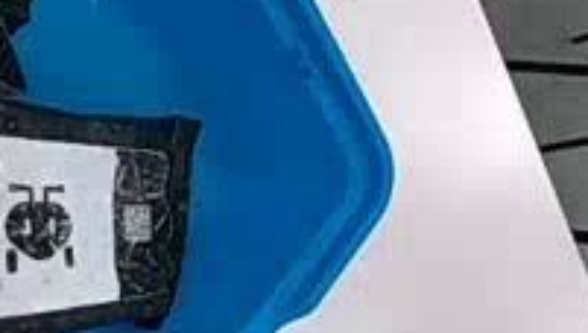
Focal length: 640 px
Of pixel (577,129) and pixel (568,276), the camera is closer to pixel (568,276).
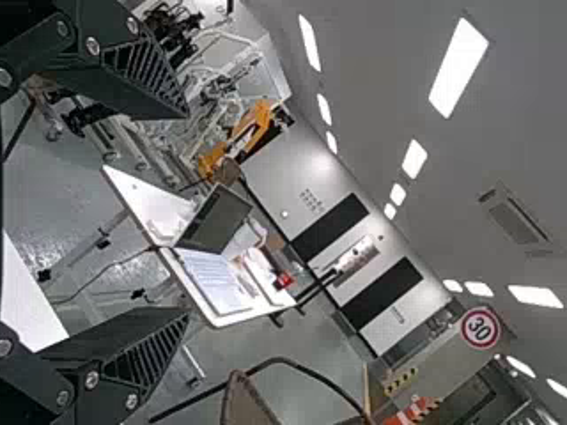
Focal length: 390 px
Of pixel (275,381) and pixel (323,73), the camera is closer to pixel (275,381).
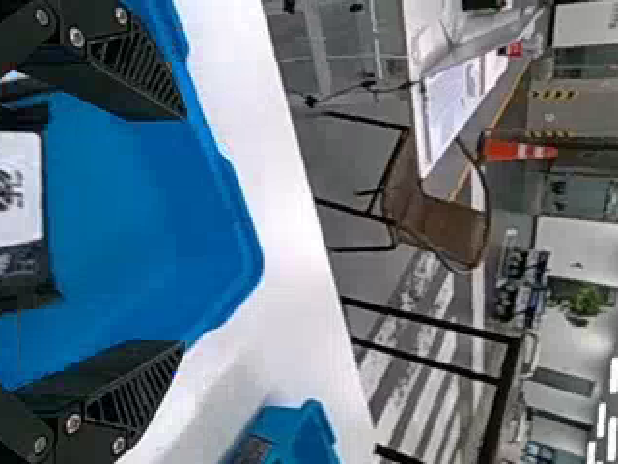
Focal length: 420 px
Of pixel (230,292) and pixel (348,109), the camera is closer to pixel (230,292).
